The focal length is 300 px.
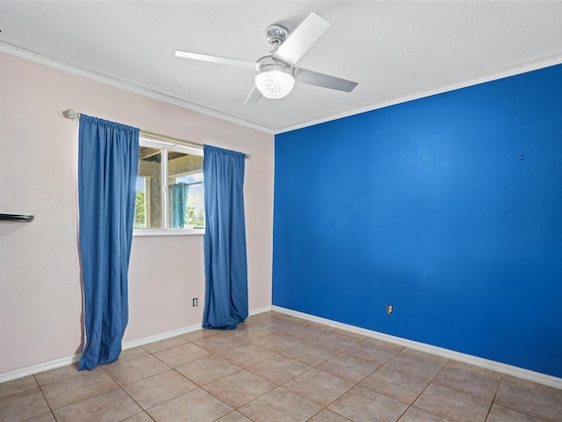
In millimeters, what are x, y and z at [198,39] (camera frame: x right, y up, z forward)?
(-643, 1341, 2394)

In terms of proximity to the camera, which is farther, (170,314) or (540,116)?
(170,314)

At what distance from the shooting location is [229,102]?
12.1 feet

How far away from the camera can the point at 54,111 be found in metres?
2.76

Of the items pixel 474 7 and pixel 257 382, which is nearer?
pixel 474 7

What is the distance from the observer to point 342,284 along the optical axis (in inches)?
153

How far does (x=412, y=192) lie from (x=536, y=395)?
6.60 feet

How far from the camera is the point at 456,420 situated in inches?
82.5

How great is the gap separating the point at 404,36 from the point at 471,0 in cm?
47

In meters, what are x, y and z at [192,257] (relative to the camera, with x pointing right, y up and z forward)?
(-1.08, -0.56, 3.74)

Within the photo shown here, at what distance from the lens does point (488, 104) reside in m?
2.87

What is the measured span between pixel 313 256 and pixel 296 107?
78.0 inches

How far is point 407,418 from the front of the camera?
6.95 feet

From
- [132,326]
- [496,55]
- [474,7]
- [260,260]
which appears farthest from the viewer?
[260,260]

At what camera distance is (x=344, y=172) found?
392cm

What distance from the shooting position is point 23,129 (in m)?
2.61

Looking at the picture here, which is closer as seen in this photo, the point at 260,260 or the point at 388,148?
the point at 388,148

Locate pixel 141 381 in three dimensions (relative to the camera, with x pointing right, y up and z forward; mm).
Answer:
(-1156, -1422, 2565)

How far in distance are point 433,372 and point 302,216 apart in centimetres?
240

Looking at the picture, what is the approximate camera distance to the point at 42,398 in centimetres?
231

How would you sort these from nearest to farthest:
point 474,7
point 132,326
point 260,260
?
point 474,7
point 132,326
point 260,260

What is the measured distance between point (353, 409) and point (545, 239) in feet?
7.05

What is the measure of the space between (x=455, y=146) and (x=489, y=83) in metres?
0.62
